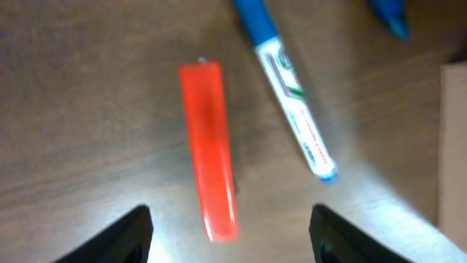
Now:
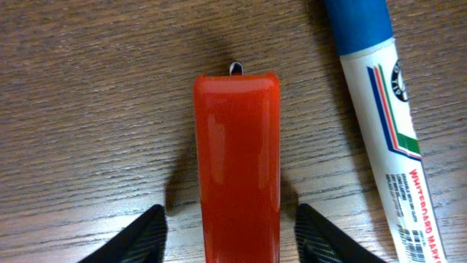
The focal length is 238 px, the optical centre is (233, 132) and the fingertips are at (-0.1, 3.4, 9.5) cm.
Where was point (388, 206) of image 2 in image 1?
[294, 131]
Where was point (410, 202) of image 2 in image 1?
[301, 124]
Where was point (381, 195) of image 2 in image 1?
[289, 124]
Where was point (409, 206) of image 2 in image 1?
[302, 127]
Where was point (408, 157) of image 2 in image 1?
[295, 99]
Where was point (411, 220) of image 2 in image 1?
[305, 135]
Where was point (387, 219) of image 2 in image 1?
[298, 142]
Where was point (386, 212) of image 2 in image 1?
[296, 137]
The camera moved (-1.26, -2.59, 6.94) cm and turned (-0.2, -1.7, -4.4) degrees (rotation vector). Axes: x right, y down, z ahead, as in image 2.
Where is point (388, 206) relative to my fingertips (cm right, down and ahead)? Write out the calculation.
Match in image 1: (294, 131)
Lens distortion: small
Corrected for the turn = (294, 131) rotated by (0.2, 1.7, 4.4) degrees = (302, 135)
Parallax in x = 302 - 388 = -86 px
Pixels from centre = 302 - 233 = 69 px
Depth = (focal length * move right - pixels from centre * move ahead) / parallax = (238 * (-1.26) - 69 * 6.94) / (-86) = (-299.88 - 478.86) / (-86) = -778.74 / (-86) = 9.1 cm
Right of the camera = (x - centre x) * depth / focal length = (388 - 233) * 9.1 / 238 = 5.9 cm
Down from the camera = (y - centre y) * depth / focal length = (206 - 132) * 9.1 / 238 = 2.8 cm
From the fingertips = (right, down, depth) - fingertips = (5.9, 2.8, 9.1) - (-0.1, 3.4, 9.5) = (6.0, -0.6, -0.4) cm
Between the fingers? no
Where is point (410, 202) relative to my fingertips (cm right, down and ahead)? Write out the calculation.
Match in image 1: (301, 124)
Lens distortion: small
Corrected for the turn = (301, 124) rotated by (0.2, 1.7, 4.4) degrees = (309, 129)
Parallax in x = 309 - 410 = -101 px
Pixels from centre = 309 - 233 = 76 px
Depth = (focal length * move right - pixels from centre * move ahead) / parallax = (238 * (-1.26) - 76 * 6.94) / (-101) = (-299.88 - 527.44) / (-101) = -827.32 / (-101) = 8.2 cm
Right of the camera = (x - centre x) * depth / focal length = (410 - 233) * 8.2 / 238 = 6.1 cm
Down from the camera = (y - centre y) * depth / focal length = (202 - 132) * 8.2 / 238 = 2.4 cm
From the fingertips = (right, down, depth) - fingertips = (6.1, 2.4, 8.2) - (-0.1, 3.4, 9.5) = (6.2, -1.0, -1.3) cm
Between the fingers? no
